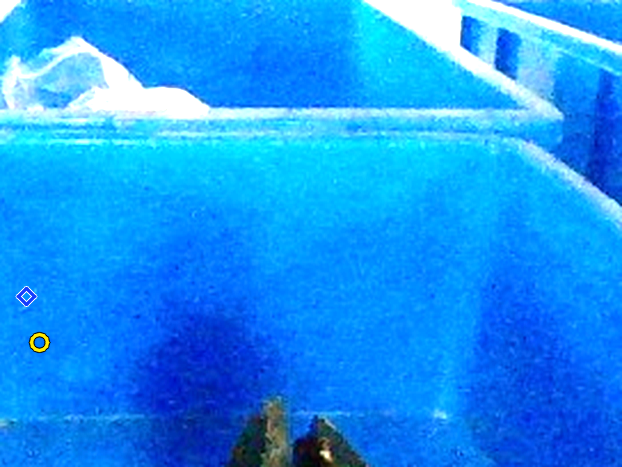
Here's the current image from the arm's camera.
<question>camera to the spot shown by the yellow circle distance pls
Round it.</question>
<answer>46 centimeters</answer>
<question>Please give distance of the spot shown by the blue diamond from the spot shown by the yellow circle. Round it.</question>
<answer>3 centimeters</answer>
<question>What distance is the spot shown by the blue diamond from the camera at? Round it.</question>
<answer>45 centimeters</answer>
